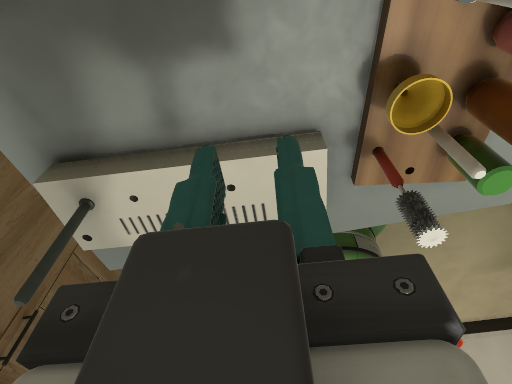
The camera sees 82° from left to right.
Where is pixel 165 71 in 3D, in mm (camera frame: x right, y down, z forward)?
(-94, -125, 307)

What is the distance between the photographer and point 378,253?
1046mm

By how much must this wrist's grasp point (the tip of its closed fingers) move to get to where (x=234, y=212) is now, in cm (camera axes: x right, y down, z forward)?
(-2.4, 4.1, 21.6)

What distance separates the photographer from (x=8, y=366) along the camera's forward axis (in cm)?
90.5

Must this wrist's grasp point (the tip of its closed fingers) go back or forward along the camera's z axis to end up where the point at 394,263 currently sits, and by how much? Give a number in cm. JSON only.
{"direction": "back", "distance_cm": 8.7}

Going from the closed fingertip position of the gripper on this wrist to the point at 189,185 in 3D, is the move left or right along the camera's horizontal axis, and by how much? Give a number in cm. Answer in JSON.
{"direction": "left", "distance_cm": 2.4}

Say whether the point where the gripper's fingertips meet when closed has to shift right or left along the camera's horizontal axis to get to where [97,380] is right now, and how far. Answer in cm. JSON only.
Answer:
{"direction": "left", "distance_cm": 1.7}

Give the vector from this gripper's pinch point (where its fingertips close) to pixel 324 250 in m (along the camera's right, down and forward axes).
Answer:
(0.023, 0.032, -0.071)

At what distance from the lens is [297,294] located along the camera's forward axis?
4.5cm

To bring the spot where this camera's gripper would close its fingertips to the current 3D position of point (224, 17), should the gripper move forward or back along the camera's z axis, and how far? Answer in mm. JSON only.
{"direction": "forward", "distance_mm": 119}

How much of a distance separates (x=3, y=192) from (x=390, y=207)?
1.196 metres

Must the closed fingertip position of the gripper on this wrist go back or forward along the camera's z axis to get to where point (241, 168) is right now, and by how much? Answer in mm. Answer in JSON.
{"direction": "forward", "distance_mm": 174}

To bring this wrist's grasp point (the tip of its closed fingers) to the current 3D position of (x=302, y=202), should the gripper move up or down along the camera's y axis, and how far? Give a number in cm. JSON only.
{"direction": "down", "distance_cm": 1.9}

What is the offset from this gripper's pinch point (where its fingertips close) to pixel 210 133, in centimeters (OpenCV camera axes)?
(-5.1, -5.5, 19.5)

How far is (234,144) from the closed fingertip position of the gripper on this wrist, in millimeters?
199

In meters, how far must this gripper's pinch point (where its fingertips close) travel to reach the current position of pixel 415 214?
0.172

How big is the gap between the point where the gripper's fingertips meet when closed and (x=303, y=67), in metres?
0.194

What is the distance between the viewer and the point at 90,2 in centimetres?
26.9

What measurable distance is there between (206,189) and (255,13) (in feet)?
0.742

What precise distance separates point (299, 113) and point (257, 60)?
0.245ft
